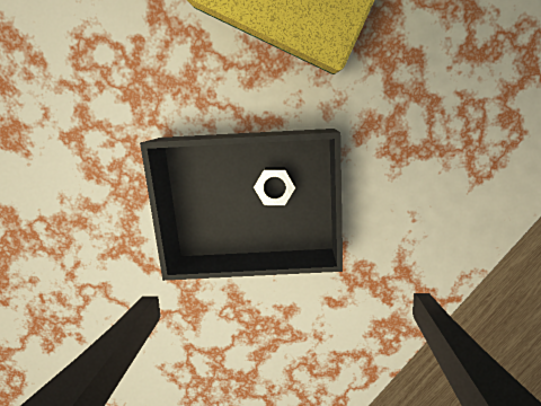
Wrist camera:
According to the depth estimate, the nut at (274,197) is 10.4 in from the camera.
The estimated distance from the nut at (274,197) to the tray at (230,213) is 1.5 in.
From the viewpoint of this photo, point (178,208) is 11.1 in away.
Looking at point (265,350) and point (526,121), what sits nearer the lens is point (526,121).
